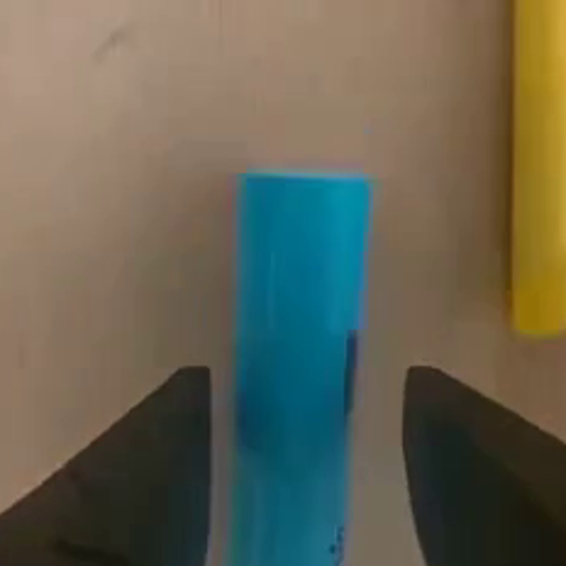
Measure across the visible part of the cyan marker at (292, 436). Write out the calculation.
Physical size ~ 1.5 cm
Edge pixels: (232, 434), (349, 438)
Size in the image = sqrt((349 - 232)**2 + (438 - 434)**2) = 117 px
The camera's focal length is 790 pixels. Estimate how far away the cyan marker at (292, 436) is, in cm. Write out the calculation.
Distance = focal length * physical size / size in the image = 790 * 1.5 / 117 = 10.1 cm
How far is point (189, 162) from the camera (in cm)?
11.6
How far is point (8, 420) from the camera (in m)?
0.120
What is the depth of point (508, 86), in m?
0.117
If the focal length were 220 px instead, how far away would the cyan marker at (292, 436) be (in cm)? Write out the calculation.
Distance = focal length * physical size / size in the image = 220 * 1.5 / 117 = 2.8 cm
